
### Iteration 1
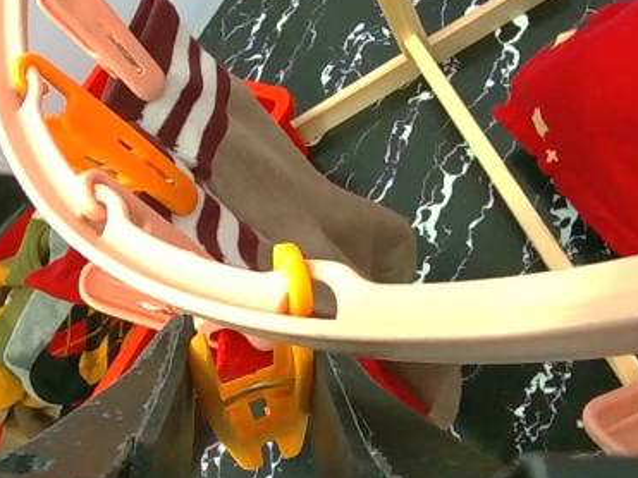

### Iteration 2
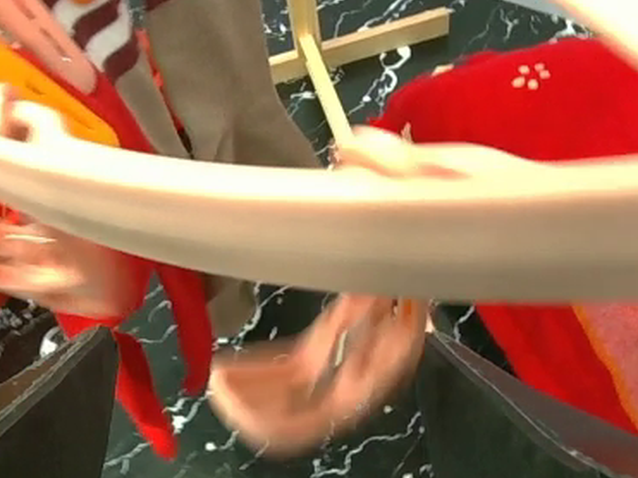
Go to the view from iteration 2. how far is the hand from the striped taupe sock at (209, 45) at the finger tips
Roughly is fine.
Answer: 21 cm.
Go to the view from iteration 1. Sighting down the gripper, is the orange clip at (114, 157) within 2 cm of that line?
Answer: No.
